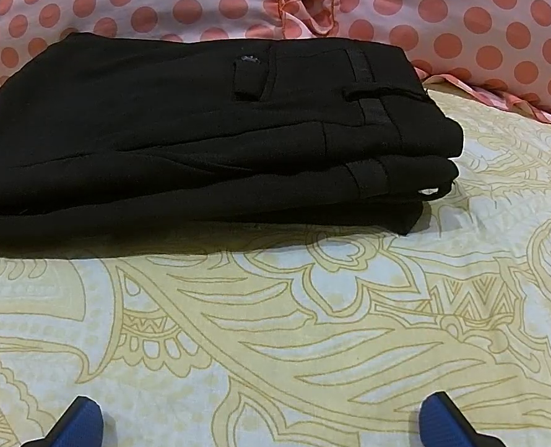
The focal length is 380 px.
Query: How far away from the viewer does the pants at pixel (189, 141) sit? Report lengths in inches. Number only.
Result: 6.8
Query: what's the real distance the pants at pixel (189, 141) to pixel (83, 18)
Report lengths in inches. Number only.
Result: 11.4
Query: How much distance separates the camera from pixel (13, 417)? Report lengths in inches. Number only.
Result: 3.7
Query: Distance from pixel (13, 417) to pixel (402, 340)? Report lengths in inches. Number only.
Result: 5.5
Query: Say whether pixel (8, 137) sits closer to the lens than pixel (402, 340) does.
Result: No
